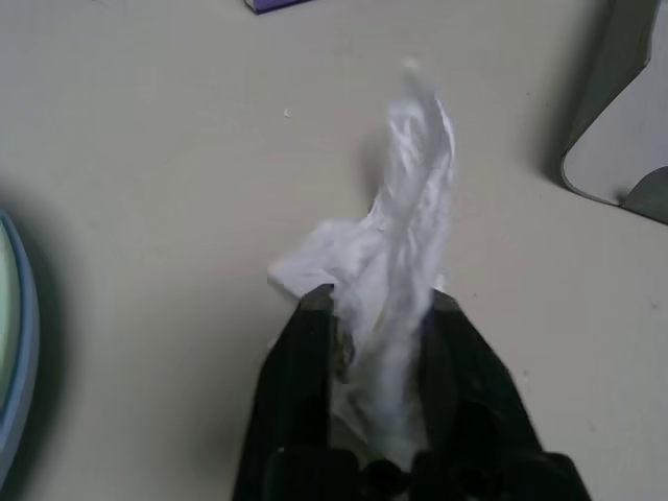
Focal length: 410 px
depth to the crumpled white tissue seen at (391, 251) ... 4.7 inches
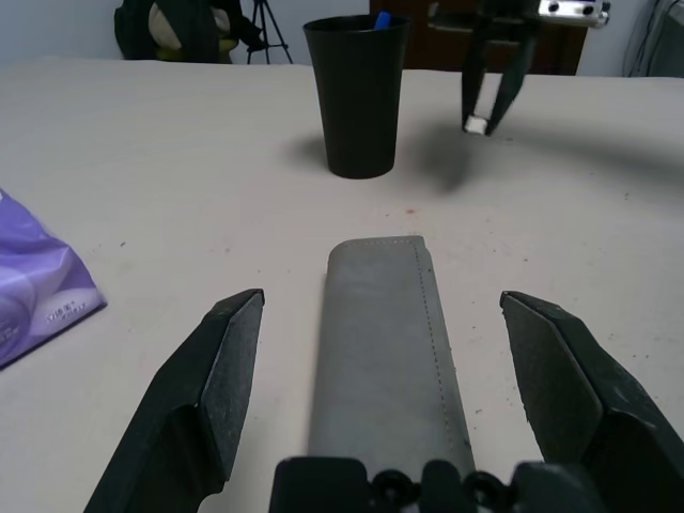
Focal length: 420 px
depth to the cup seen at (357, 94) ... 12.3 inches
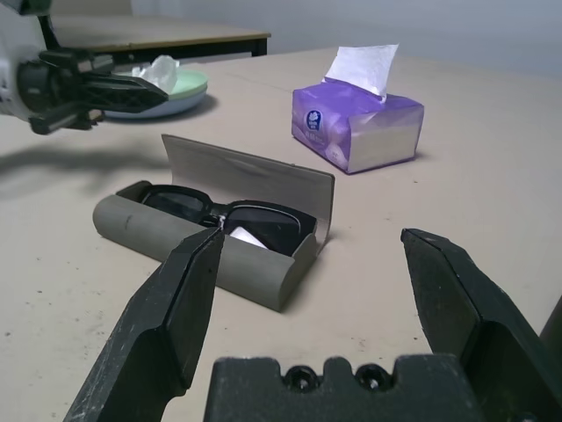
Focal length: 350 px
depth to the case seen at (255, 270) ... 7.9 inches
